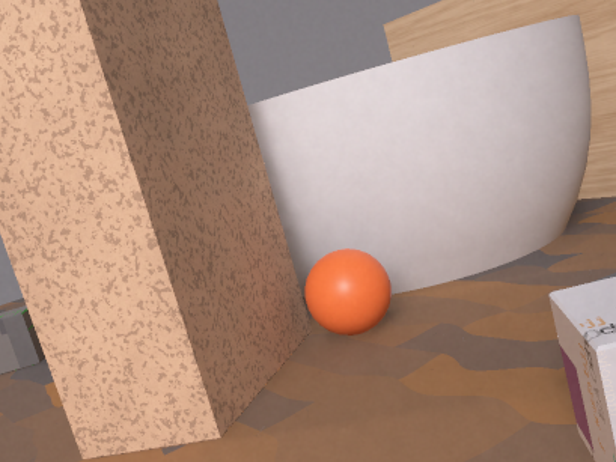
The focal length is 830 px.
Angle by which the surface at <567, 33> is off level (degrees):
90
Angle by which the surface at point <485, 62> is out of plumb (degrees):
0
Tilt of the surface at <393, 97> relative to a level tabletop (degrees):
89
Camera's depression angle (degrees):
7
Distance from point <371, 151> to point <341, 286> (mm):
74
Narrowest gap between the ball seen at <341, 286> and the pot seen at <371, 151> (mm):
26
